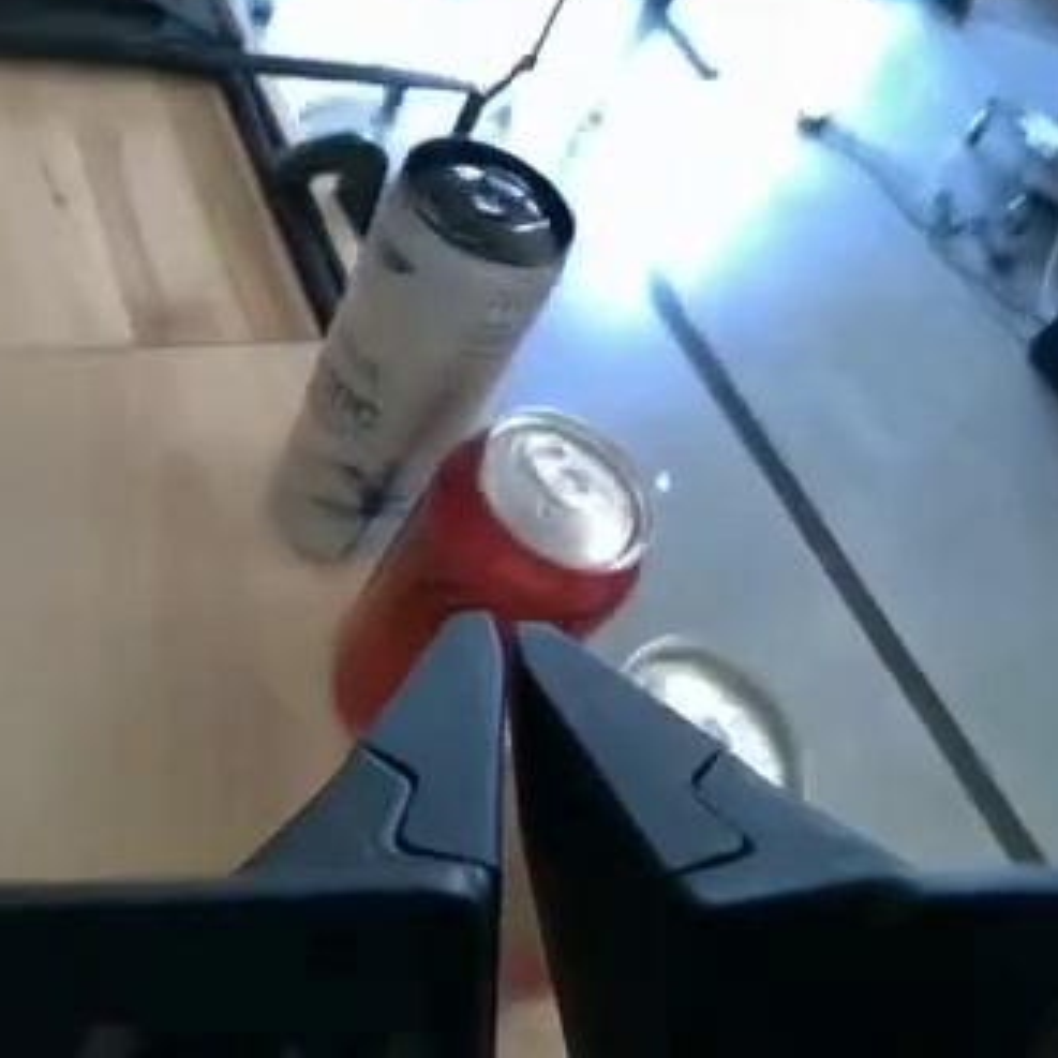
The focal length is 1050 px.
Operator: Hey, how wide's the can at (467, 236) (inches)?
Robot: I'd put it at 2.0 in.
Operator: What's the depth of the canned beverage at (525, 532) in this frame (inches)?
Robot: Its depth is about 10.8 in.
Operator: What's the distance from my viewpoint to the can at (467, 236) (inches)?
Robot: Approximately 11.4 in.
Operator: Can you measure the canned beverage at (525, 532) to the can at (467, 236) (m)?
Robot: I'd say 0.085 m.
